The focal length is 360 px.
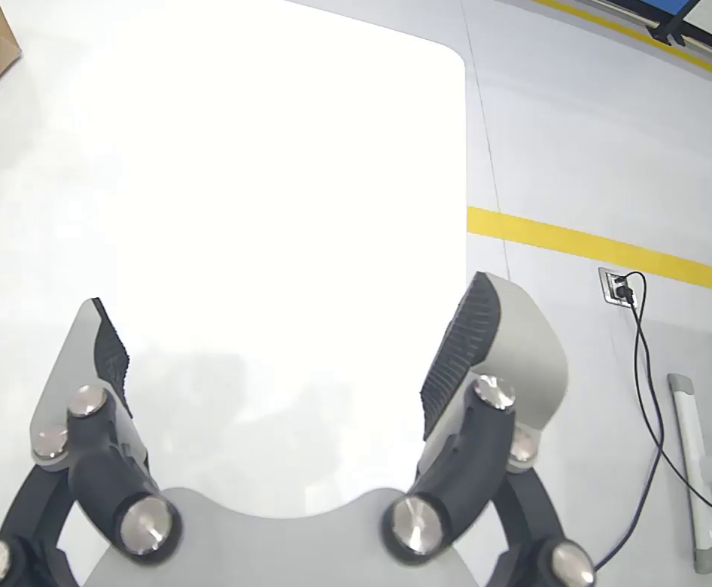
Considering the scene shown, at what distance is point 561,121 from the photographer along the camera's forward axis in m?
1.450

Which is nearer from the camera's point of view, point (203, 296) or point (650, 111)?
point (203, 296)

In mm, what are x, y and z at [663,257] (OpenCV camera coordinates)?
(1016, -115, 1303)

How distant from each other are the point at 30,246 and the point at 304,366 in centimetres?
20.1

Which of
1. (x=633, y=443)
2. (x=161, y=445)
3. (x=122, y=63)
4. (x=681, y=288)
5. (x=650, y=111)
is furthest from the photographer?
(x=650, y=111)

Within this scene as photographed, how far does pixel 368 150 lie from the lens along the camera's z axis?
0.313 meters

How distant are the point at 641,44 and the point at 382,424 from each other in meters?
2.692

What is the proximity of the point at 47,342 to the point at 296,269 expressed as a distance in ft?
0.528

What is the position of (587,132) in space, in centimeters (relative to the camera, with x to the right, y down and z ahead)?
(89.9, -61.3, 146.5)

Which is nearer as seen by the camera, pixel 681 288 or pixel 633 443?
pixel 633 443

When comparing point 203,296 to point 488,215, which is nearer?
point 203,296

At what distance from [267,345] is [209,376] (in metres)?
0.039

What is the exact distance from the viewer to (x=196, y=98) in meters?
0.285

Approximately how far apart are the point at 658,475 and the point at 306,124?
1.183 meters

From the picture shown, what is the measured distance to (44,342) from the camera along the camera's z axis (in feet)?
0.632

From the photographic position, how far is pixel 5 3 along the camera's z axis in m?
0.268

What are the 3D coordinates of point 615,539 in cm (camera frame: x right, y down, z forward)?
(56.4, 53.7, 87.5)

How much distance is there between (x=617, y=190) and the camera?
137.4 cm

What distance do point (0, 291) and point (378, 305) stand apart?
24.7cm

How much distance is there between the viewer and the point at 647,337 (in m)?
1.151

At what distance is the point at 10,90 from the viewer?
0.783ft

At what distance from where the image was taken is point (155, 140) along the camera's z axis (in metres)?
0.260

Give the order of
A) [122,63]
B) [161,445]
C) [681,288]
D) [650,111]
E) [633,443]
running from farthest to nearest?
[650,111] → [681,288] → [633,443] → [122,63] → [161,445]
